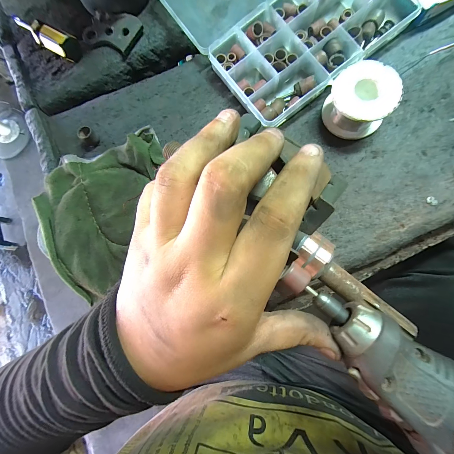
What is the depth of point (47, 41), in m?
0.213
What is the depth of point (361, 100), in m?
0.174
